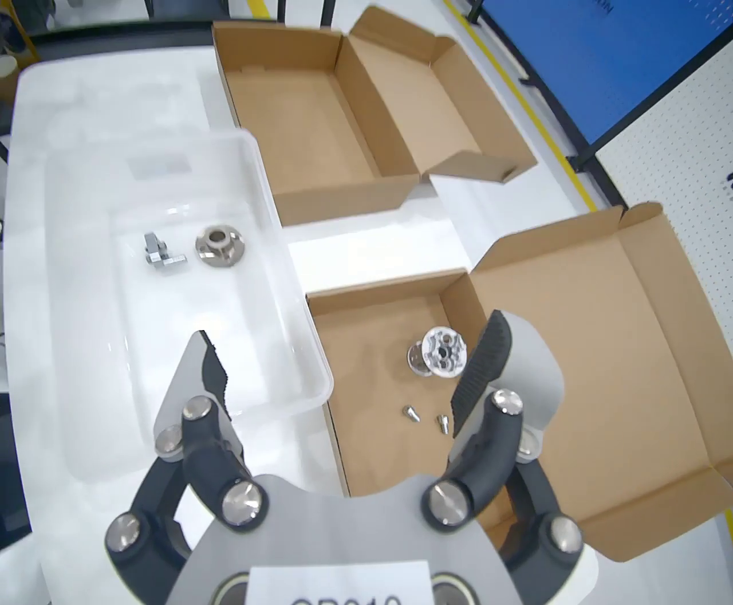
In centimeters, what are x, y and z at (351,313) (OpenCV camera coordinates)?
(-2.0, 0.9, 35.4)

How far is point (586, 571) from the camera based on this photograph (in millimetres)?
334

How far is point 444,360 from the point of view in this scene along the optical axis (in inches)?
12.19

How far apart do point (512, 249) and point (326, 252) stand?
0.23 meters

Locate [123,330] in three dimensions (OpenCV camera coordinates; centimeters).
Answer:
(-26.0, 2.3, 28.3)

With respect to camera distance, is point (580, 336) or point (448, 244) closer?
point (580, 336)

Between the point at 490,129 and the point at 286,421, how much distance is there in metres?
0.56

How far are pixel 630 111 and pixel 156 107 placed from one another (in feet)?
6.04

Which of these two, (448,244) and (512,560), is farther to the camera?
(448,244)

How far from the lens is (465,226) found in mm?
1177

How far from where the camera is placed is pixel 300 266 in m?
0.35

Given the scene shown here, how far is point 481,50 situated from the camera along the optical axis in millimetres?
1613

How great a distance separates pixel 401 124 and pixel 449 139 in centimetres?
9.7

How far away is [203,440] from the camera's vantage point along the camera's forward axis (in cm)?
7.1

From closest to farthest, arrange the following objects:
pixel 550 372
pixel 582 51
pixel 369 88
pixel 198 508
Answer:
pixel 550 372 → pixel 198 508 → pixel 369 88 → pixel 582 51

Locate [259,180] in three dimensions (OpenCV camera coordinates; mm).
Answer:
(-114, -134, 283)

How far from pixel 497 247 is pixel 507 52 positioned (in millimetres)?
2113

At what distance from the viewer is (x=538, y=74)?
4.634 ft

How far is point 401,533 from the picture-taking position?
0.179 ft

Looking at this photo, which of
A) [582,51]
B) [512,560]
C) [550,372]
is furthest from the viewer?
[582,51]

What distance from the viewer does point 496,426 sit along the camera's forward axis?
0.07m

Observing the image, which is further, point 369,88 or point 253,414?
point 369,88

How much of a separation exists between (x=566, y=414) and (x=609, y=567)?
1.29m
